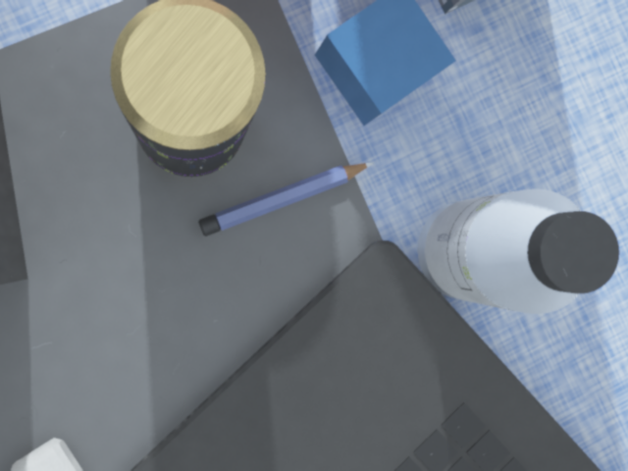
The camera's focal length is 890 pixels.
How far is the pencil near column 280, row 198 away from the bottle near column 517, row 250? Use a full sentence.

A string stretched from the pencil near column 280, row 198 to the bottle near column 517, row 250 would measure 0.136 m.

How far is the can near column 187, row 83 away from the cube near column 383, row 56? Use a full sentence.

A string stretched from the can near column 187, row 83 to the cube near column 383, row 56 would measure 0.130 m.

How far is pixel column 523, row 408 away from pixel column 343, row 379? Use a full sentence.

A string stretched from pixel column 523, row 408 to pixel column 343, row 379 would measure 0.093 m.

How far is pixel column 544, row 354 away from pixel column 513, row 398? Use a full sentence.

A string stretched from pixel column 544, row 354 to pixel column 513, row 398 would measure 0.032 m.

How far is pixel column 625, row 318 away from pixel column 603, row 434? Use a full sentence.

A string stretched from pixel column 625, row 318 to pixel column 603, row 434 would measure 0.062 m.

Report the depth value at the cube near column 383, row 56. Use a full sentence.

The depth of the cube near column 383, row 56 is 0.406 m.

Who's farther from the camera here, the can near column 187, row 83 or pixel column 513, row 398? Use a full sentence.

In this photo, of the can near column 187, row 83 and pixel column 513, row 398, the more distant one is pixel column 513, row 398.

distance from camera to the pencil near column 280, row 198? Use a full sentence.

From where the picture was taken, the pencil near column 280, row 198 is about 0.434 m away.

